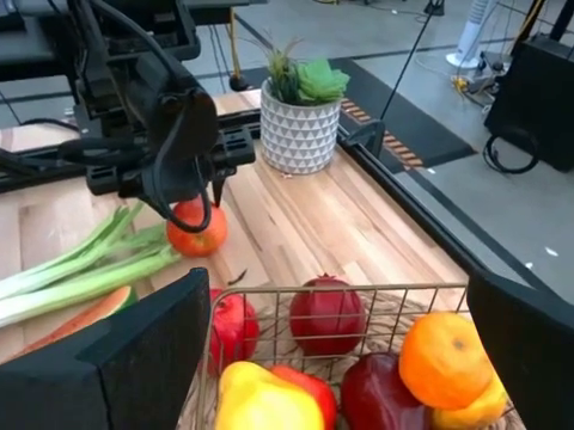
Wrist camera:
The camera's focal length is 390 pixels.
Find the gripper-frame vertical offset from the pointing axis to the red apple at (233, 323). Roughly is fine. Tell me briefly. It's 16 centimeters down.
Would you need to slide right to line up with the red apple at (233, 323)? no
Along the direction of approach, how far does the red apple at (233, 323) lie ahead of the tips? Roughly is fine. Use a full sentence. The red apple at (233, 323) lies ahead of the gripper tips, along the gripper axis, by 21 centimeters.
